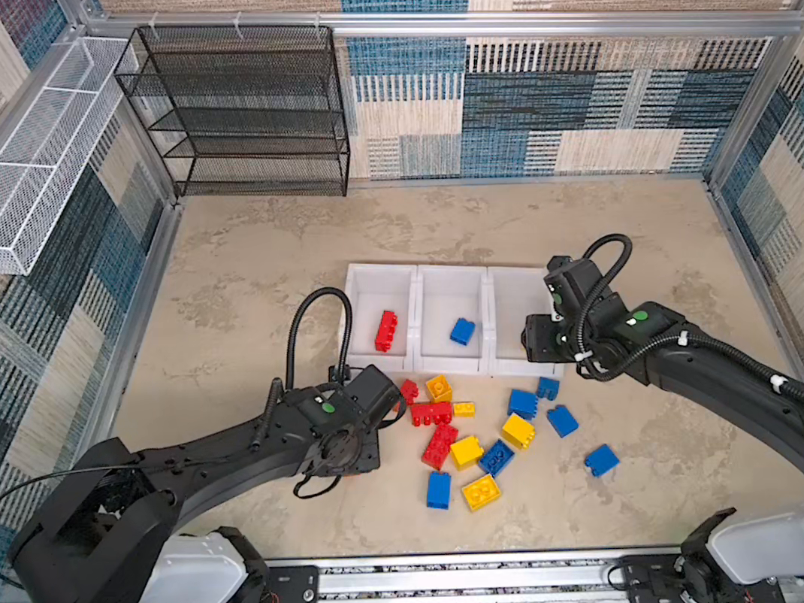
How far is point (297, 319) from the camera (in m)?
0.746
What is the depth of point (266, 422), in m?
0.556
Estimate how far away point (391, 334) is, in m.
0.974
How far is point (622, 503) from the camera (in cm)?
82.1
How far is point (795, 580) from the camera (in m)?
0.769
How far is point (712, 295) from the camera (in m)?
1.043
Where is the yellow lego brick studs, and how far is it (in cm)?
(440, 391), 89.4 cm
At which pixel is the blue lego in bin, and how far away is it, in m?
(463, 331), 0.996 m
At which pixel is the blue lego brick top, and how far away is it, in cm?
(547, 389), 90.7 cm
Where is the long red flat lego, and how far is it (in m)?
(425, 413), 0.878 m
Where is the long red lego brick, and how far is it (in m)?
(388, 320), 0.993 m
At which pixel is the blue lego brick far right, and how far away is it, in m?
(602, 462), 0.852 m
